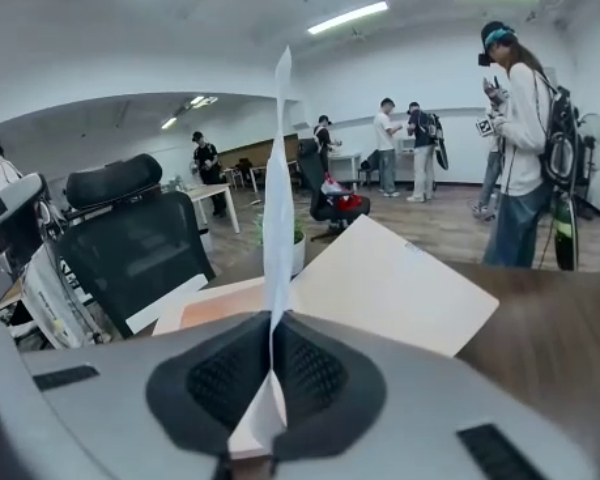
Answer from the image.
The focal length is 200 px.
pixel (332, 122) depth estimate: 3.95 m
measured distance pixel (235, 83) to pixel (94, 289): 3.45 m
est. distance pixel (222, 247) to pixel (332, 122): 3.56 m
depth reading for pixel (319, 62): 3.29 m
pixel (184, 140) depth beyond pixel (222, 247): 2.90 m
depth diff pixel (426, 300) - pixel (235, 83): -2.25 m
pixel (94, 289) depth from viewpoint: 0.45 m
